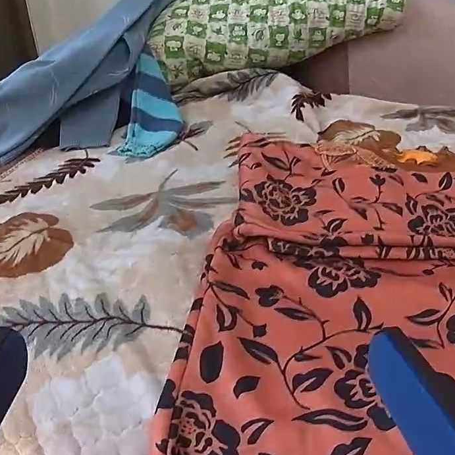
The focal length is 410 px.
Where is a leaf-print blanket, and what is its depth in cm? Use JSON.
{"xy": [81, 249], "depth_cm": 41.6}
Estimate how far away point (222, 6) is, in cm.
70.3
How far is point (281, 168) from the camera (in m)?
0.484
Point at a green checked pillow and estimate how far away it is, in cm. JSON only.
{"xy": [278, 14], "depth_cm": 67.0}
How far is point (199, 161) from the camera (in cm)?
56.0
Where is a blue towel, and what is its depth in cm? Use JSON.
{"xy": [154, 128], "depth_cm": 65.4}
